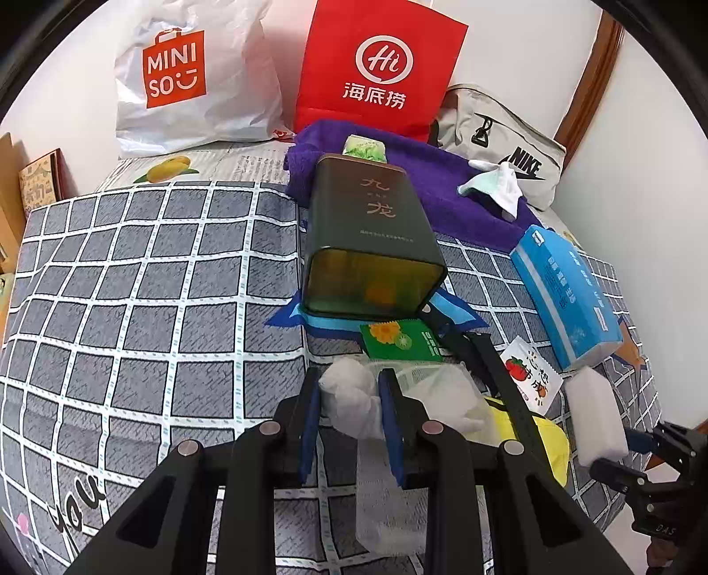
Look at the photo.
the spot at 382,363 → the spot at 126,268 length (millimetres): 203
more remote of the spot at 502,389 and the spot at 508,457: spot at 502,389
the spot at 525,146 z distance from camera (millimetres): 374
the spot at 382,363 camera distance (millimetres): 152
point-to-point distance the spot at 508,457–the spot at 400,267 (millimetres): 109
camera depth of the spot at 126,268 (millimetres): 158
